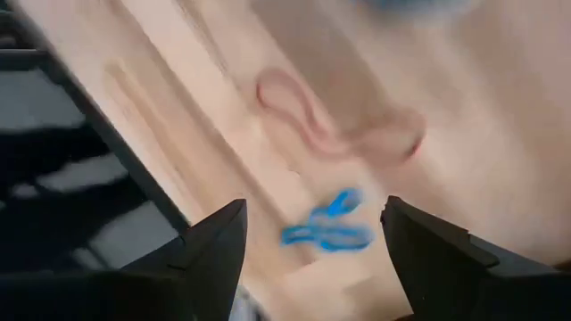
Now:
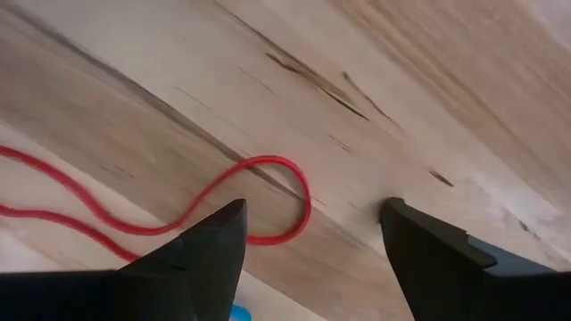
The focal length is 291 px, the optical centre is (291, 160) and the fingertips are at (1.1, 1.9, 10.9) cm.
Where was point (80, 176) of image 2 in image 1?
[309, 92]
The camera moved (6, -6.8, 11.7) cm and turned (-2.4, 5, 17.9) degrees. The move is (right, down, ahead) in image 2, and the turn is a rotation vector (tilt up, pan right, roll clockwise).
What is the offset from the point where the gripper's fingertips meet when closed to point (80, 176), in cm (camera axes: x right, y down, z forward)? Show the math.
In image 1: (309, 92)
Lens distortion: small
Corrected for the turn = (309, 92) rotated by (2.4, -5, -17.9) degrees = (260, 81)
Disparity in x = 260 - 80 = 180 px
Pixels from centre = 260 - 291 = -31 px
Depth = (focal length · move right - pixels from centre · move ahead) / disparity = (291 · 6 - (-31) · 11.7) / 180 = (1746 - (-362.7)) / 180 = 2108.7 / 180 = 11.7 cm
Right of the camera = (x - centre x) · depth / focal length = (80 - 291) · 11.7 / 291 = -8.5 cm
Down from the camera = (y - centre y) · depth / focal length = (176 - 160) · 11.7 / 291 = 0.6 cm
Offset = (right, down, depth) - fingertips = (-8.5, 0.6, 11.7) - (1.1, 1.9, 10.9) = (-9.6, -1.3, 0.8) cm
Between the fingers? no
